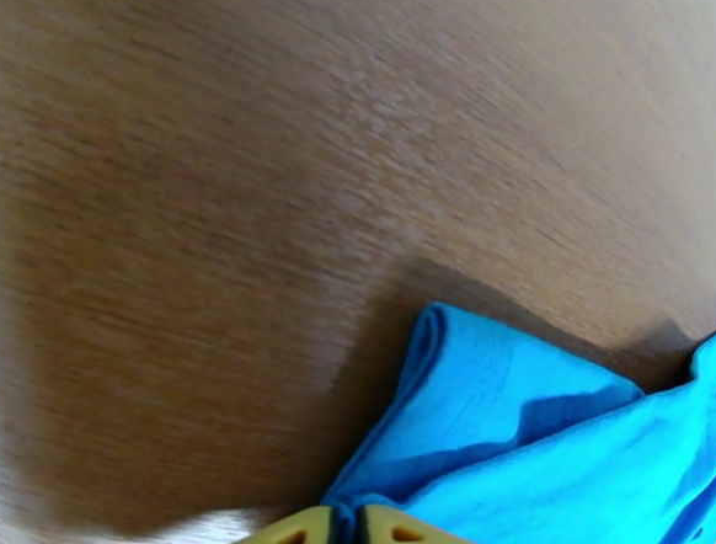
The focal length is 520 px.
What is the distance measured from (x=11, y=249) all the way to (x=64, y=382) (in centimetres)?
2.3

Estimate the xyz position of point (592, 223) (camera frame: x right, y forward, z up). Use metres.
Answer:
(0.060, 0.122, 0.012)

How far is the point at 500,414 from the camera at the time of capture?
4.30 inches

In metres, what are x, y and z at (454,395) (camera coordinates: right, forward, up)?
(0.019, 0.101, -0.025)

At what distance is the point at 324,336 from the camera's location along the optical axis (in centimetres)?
9.2

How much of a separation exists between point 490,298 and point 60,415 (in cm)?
8.8

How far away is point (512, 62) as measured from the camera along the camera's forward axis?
97 millimetres

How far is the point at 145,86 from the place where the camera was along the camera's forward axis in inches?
2.64

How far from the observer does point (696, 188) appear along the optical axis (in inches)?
5.95

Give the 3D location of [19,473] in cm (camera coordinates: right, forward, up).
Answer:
(-5.9, 7.0, -3.5)

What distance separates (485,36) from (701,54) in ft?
0.362

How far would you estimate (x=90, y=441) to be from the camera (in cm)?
7.5

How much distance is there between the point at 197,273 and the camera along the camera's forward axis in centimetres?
7.8

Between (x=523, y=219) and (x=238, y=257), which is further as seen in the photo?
(x=523, y=219)

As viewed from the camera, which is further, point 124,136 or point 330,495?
point 330,495

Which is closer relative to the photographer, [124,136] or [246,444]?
[124,136]

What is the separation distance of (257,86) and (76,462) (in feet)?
0.228

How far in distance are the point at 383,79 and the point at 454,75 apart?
0.63 inches

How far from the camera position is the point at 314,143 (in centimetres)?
8.2

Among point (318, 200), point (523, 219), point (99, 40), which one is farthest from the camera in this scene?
point (523, 219)

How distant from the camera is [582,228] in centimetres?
12.1

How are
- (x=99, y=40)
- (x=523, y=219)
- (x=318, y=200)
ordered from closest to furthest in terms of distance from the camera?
(x=99, y=40) < (x=318, y=200) < (x=523, y=219)

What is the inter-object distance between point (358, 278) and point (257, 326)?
20 millimetres
